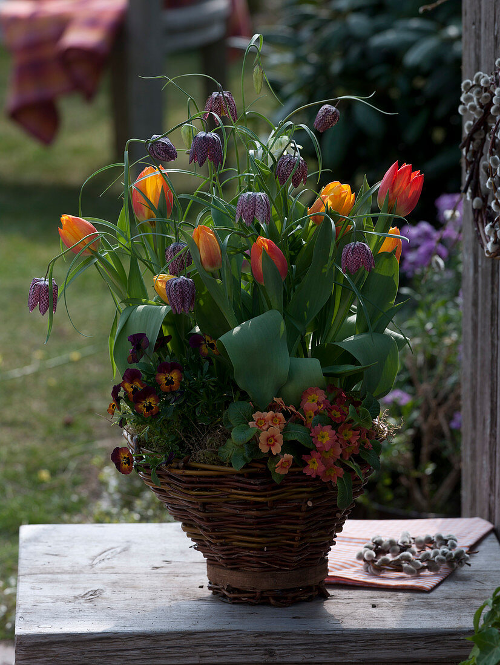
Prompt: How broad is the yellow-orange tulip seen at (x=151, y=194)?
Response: 0.04 m.

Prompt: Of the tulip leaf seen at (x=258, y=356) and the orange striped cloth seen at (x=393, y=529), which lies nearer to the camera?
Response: The tulip leaf.

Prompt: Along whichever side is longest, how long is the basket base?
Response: 0.13 m.

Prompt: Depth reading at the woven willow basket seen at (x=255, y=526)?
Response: 1.30 m.

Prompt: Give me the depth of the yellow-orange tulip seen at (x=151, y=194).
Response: 1.34 m.

